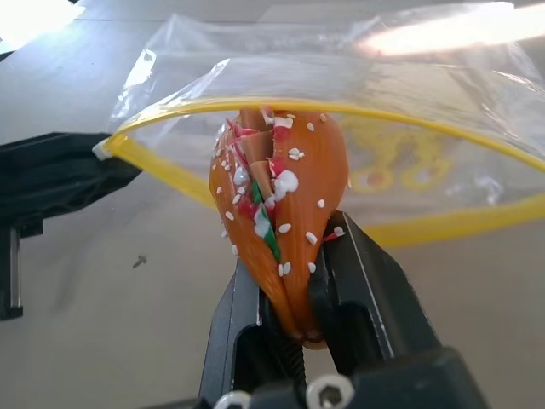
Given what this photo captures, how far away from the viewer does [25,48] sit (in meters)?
0.452

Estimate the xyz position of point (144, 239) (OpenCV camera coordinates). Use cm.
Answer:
(-7.4, 2.1, 20.0)

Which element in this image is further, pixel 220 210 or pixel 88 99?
pixel 88 99

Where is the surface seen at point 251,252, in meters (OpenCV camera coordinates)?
(-0.003, 0.010, 0.068)

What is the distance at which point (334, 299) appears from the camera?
63mm

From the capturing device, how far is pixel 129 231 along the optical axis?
0.670 ft

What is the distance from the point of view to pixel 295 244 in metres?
0.066

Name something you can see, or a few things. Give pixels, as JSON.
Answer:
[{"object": "yellow strip", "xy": [340, 110]}]

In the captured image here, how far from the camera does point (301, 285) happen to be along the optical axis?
64 mm

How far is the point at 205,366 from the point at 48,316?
0.518 ft

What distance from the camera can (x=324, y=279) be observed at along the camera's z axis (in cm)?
6.5

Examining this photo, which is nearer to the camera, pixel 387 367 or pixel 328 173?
pixel 387 367

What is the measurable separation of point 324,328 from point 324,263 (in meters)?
0.012

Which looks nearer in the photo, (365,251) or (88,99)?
(365,251)

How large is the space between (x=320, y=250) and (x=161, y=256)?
14.2 centimetres

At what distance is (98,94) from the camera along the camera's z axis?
0.340 m

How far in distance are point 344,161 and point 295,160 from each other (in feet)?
0.058

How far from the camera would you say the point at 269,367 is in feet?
0.200
